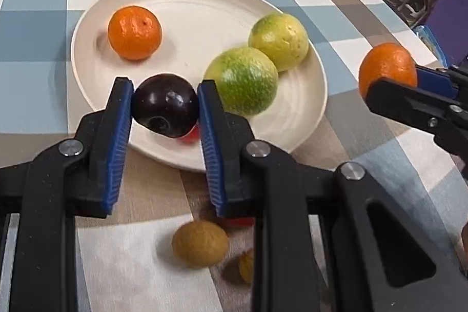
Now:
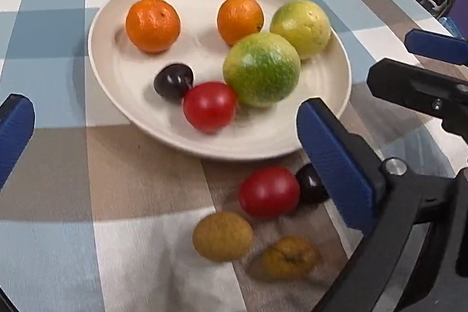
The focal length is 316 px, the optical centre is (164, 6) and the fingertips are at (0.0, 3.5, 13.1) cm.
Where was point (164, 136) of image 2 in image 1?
[144, 146]
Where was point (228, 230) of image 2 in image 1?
[205, 237]
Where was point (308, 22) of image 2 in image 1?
[287, 36]
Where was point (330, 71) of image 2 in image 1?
[306, 83]
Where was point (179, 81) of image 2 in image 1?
[159, 92]
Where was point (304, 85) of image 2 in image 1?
[281, 97]
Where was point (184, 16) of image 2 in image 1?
[166, 24]
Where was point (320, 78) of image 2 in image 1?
[296, 90]
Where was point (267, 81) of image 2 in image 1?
[246, 96]
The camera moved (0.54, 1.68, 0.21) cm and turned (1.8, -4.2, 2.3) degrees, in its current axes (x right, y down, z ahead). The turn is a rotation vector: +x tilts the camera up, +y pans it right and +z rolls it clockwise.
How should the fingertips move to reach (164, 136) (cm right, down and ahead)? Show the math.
In image 1: (144, 146)
Lens distortion: too large to triangulate
Depth by eye: about 18.5 cm
Right of the camera: about 0.0 cm
Down from the camera: about 8.0 cm
From the fingertips = (right, down, depth) - fingertips = (0.0, 8.0, 18.5) - (0.0, 3.5, 13.1) = (0.0, 4.5, 5.4) cm
Between the fingers? no
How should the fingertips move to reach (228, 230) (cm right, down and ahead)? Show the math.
In image 1: (205, 237)
Lens distortion: too large to triangulate
Depth by eye: about 13.6 cm
Right of the camera: about 3.4 cm
Down from the camera: about 12.0 cm
From the fingertips = (right, down, depth) - fingertips = (3.4, 12.0, 13.6) - (0.0, 3.5, 13.1) = (3.4, 8.5, 0.5) cm
Between the fingers? no
